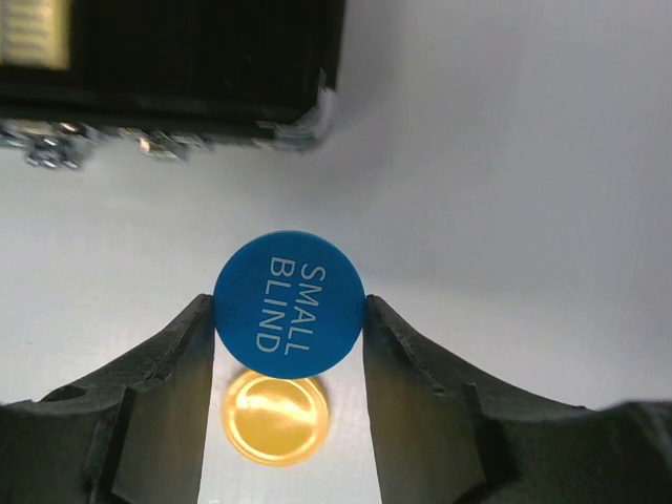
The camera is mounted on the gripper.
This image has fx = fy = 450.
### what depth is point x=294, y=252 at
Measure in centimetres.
14.4 cm

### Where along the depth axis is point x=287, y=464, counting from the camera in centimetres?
21.1 cm

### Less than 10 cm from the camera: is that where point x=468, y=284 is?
no

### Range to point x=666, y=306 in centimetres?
20.8 cm

